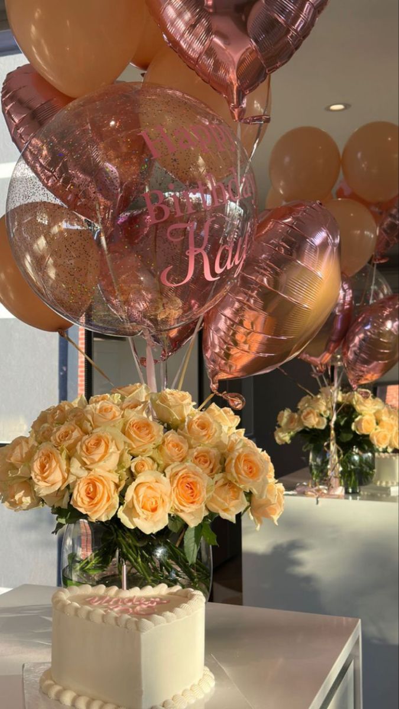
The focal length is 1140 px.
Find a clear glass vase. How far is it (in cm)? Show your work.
Pixel: (137, 555)
Edge pixels: (62, 549), (211, 568)
Size in pixels = √((211 - 62)² + (568 - 549)²) = 150 px
Actual size ≈ 20.0 cm
Depth = focal length · actual size / size in pixels = 1140 · 20.0 / 150 = 152.0 cm
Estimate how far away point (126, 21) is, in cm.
164.9
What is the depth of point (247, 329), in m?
1.760
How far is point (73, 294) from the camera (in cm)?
151.0
